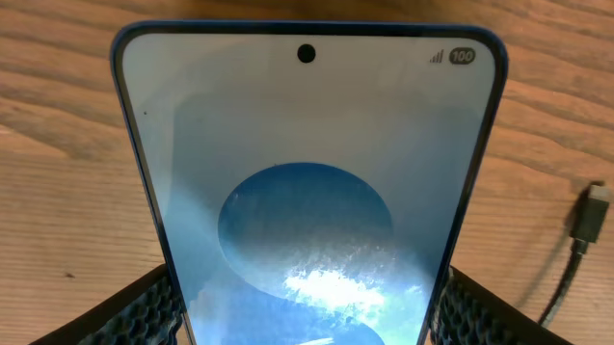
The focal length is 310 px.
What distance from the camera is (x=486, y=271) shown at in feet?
0.57

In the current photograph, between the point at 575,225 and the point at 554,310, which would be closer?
the point at 575,225

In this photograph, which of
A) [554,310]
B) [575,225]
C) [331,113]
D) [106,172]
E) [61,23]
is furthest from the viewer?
[554,310]

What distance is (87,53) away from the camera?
0.12 m

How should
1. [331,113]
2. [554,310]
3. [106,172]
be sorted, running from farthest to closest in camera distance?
[554,310], [106,172], [331,113]

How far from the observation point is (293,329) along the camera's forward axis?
91 millimetres

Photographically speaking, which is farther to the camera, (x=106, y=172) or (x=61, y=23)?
(x=106, y=172)

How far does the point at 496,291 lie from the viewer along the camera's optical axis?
0.18m

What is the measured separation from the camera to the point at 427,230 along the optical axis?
73 millimetres

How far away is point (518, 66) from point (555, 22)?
0.069 ft

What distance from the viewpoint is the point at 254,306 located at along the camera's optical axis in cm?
8.6

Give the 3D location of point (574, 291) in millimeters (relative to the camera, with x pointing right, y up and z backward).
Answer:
(160, -71, -184)

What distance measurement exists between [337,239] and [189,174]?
0.119 ft

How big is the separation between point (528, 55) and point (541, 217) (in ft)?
0.28

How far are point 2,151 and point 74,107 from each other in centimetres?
3.8

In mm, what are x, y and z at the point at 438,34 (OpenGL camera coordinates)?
(23, 24, -54)

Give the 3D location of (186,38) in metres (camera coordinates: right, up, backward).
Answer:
(-0.021, 0.024, -0.056)

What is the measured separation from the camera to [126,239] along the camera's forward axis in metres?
0.15

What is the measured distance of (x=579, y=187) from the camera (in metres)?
0.16

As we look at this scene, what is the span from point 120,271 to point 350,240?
138 millimetres

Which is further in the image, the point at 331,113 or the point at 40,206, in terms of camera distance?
the point at 40,206

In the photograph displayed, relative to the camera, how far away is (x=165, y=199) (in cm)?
6.9
